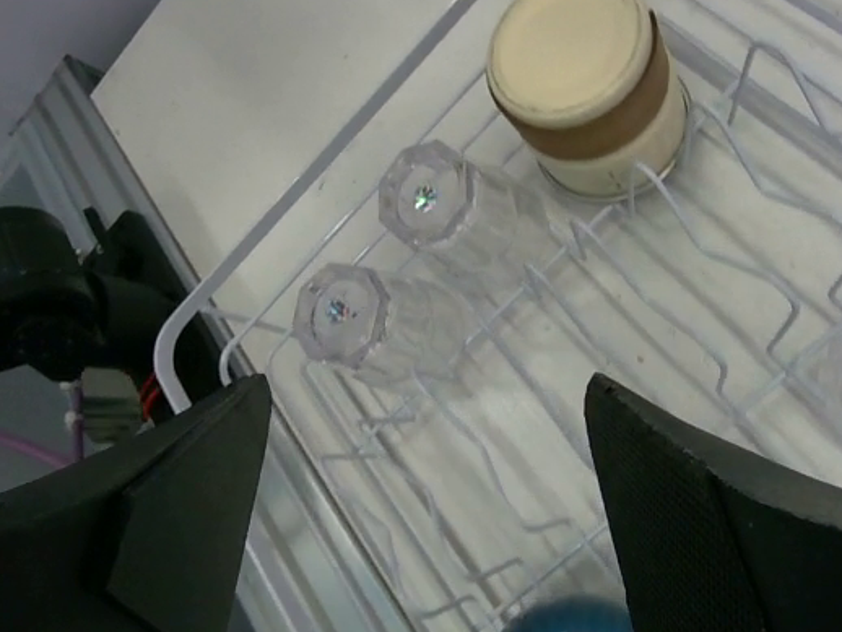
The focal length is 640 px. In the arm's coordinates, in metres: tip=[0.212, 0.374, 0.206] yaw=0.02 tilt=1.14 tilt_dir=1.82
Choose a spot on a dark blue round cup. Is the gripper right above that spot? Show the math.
Dark blue round cup: at (569, 616)
Spot straight below the gripper: (596, 404)
Error right in the picture: about 0.002 m
Error up in the picture: about -0.081 m
Picture right, in the arm's axes = (cos(yaw), sin(yaw)) = (cos(0.02), sin(0.02)) = (1.000, 0.020)
Picture up, in the arm's axes = (-sin(yaw), cos(yaw)) = (-0.020, 1.000)
Move = error right * picture right + error up * picture up = 0.002 * (1.000, 0.020) + (-0.081) * (-0.020, 1.000) = (0.004, -0.081) m
Target = tip + move = (0.212, 0.374) + (0.004, -0.081) = (0.216, 0.293) m
Distance to move = sqrt(0.004^2 + (-0.081)^2) = 0.081 m
Lined up (within 0.02 m)? 0.081 >= 0.02, so no
